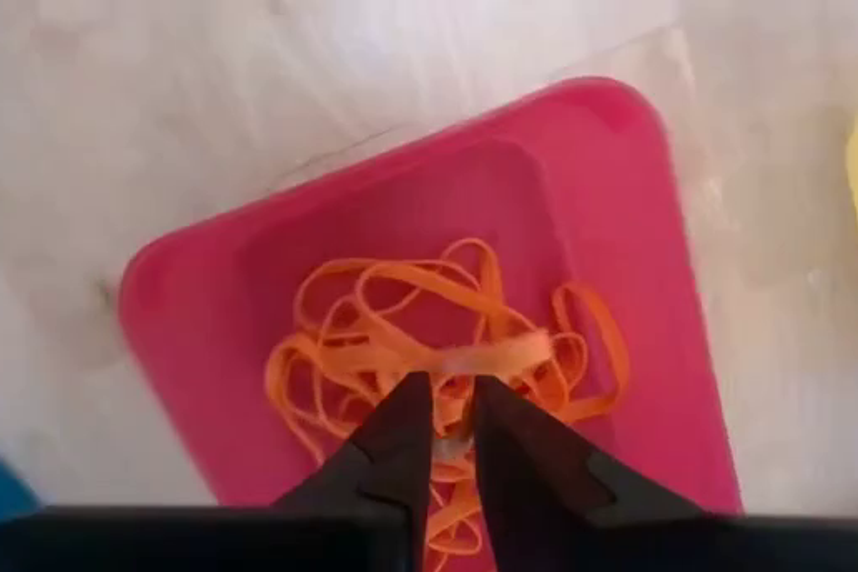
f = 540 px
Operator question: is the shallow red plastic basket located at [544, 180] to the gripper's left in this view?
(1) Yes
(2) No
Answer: 2
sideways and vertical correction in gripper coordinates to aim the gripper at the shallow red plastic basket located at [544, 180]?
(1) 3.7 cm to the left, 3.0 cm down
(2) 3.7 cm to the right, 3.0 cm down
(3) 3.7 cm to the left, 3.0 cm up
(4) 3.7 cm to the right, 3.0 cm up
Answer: 4
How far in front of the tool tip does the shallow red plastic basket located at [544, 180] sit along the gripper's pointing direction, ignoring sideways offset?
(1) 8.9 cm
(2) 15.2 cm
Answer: 1
